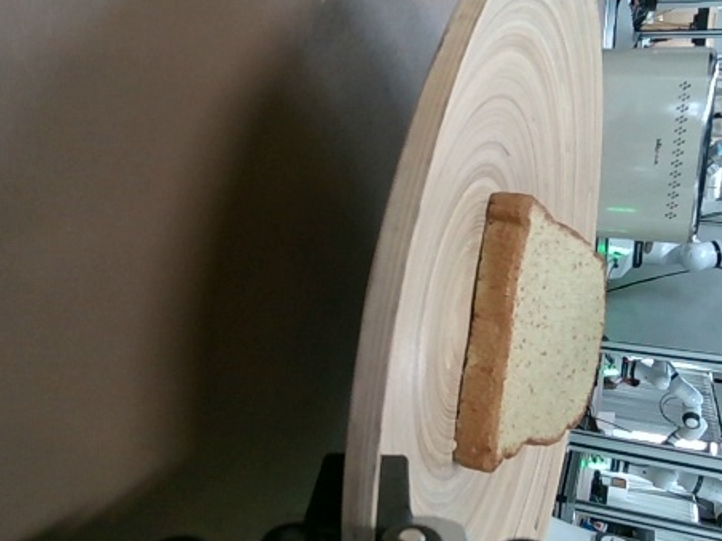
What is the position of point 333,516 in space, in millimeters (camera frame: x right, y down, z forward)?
(-6, 52, 133)

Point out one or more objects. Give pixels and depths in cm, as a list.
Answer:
- plate (438, 267): 18.8 cm
- slice (537, 332): 23.2 cm

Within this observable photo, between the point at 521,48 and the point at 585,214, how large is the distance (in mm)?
147

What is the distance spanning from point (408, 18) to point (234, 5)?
13.2cm

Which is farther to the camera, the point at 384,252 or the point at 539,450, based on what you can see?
the point at 539,450

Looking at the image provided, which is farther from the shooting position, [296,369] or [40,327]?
[296,369]

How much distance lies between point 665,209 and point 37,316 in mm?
767

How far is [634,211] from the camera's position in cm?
76.3

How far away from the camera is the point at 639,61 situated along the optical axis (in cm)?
73.0

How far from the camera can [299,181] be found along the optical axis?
0.662ft

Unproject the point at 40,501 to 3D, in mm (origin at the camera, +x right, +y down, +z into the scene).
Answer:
(-62, 45, 125)

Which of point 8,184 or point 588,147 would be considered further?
point 588,147

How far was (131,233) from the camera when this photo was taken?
0.139m

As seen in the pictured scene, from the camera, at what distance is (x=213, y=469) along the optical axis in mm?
174

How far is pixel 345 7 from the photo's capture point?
0.220 metres

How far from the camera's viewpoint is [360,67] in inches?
9.26

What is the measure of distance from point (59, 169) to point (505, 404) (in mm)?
160

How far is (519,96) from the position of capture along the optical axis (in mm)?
237
